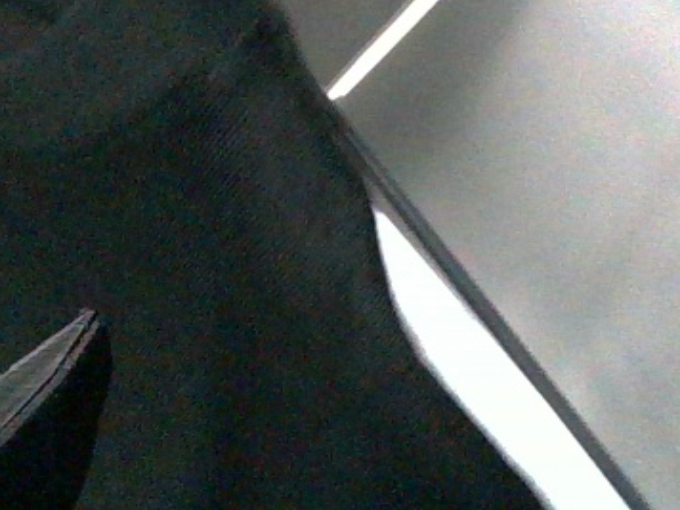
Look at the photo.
the spot at (x=63, y=476) distance from lens (centimeters)	8.8
the spot at (x=60, y=344) depth value (centimeters)	8.9
the spot at (x=88, y=363) camera depth (centimeters)	9.2
the spot at (x=48, y=468) depth (from camera) (centimeters)	8.4
camera range to the spot at (x=23, y=392) (centimeters)	8.0
distance between the spot at (x=48, y=468) and the spot at (x=60, y=344) (centimeters)	1.4
